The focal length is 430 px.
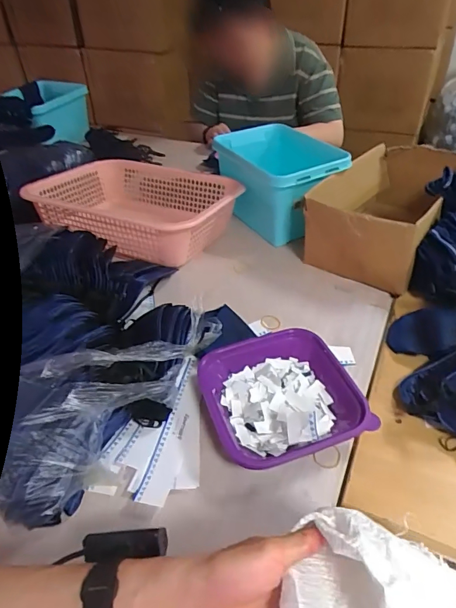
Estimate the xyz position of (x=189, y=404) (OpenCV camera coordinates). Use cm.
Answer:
(-5.2, 13.7, 58.3)

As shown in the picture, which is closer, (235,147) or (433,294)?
(433,294)

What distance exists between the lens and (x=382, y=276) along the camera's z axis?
74.9 centimetres

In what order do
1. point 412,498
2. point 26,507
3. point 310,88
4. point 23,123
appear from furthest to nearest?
point 310,88 → point 23,123 → point 412,498 → point 26,507

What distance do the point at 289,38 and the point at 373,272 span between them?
913 millimetres

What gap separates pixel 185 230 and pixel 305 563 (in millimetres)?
522

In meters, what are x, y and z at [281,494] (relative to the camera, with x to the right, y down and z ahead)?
(0.060, 0.215, 0.486)

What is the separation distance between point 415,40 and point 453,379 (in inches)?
91.08

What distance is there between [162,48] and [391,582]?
7.705ft

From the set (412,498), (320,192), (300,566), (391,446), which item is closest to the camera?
(300,566)

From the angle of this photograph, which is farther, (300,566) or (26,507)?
(26,507)

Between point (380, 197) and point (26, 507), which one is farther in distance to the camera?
point (380, 197)

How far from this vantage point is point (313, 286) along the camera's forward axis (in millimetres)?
765

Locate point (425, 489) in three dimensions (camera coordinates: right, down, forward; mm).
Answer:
(224, 209, 486)

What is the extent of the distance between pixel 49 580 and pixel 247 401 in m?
0.29

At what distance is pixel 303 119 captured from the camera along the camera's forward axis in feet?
4.51

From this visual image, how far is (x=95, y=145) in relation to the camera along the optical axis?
1.29m

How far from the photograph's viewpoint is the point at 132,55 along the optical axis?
88.96 inches

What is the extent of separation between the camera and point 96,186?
102.1 cm

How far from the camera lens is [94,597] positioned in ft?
1.05

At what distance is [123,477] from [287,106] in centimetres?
124.4

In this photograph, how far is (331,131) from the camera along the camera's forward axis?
1.37 m

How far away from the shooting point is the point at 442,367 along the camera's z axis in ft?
1.96
